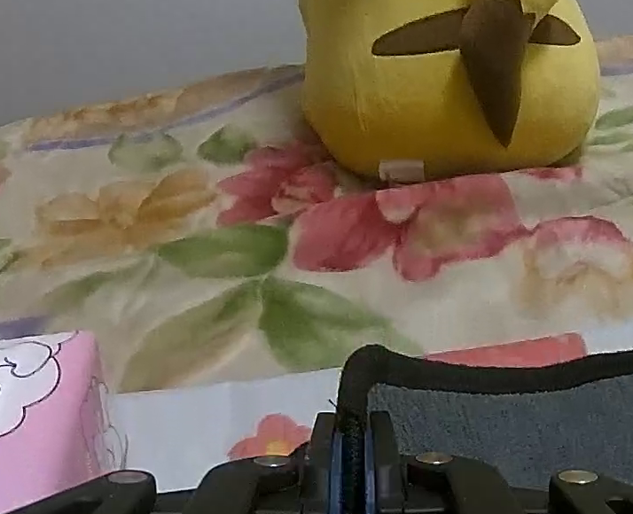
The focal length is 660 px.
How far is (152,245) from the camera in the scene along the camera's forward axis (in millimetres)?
428

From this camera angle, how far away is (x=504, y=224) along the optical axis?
39.9 centimetres

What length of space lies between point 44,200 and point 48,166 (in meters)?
0.078

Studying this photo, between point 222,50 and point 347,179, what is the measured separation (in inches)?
40.92

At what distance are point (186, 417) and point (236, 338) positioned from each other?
0.084 meters

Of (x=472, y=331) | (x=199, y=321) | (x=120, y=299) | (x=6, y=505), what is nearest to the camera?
(x=6, y=505)

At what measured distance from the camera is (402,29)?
0.424 metres

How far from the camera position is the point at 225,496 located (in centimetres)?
8.9

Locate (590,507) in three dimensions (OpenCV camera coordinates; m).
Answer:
(0.037, 0.034, 0.079)

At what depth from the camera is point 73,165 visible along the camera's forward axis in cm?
57.7

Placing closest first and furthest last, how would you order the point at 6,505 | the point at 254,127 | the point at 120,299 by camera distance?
the point at 6,505 → the point at 120,299 → the point at 254,127

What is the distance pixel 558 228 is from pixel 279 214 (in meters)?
0.184

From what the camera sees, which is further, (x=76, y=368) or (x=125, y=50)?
(x=125, y=50)

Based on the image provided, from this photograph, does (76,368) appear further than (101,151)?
No

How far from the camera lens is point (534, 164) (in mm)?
455

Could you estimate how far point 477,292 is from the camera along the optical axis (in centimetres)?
34.4

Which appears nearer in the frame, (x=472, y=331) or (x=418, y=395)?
(x=418, y=395)

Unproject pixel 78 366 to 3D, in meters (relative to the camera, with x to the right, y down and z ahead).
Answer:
(-0.073, 0.033, 0.191)

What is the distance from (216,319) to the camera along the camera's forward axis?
0.345 meters

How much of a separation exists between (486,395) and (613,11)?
1575 millimetres

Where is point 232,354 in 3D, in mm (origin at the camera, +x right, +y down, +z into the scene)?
(-41, 47, 317)

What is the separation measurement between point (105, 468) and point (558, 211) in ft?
1.074

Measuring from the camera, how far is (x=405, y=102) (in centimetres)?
43.1
